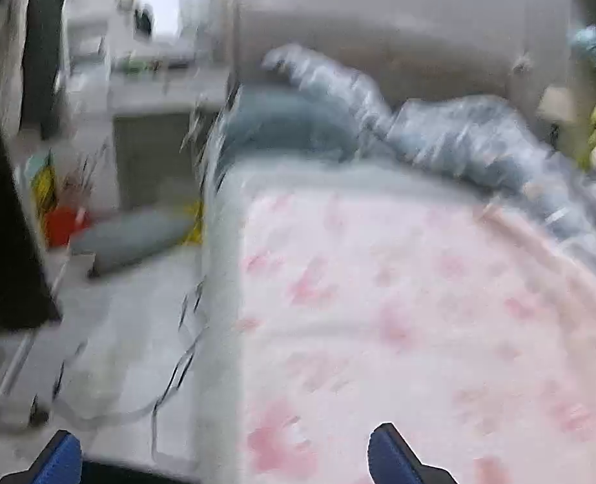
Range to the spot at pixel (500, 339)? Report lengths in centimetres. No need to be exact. 38 centimetres
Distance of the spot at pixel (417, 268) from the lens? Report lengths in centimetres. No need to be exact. 52 centimetres
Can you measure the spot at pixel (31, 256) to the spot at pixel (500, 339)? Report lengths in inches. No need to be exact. 26 inches
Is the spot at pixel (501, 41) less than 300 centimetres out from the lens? yep
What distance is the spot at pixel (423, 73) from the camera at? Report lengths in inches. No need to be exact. 71 inches
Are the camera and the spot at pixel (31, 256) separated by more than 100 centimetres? nope
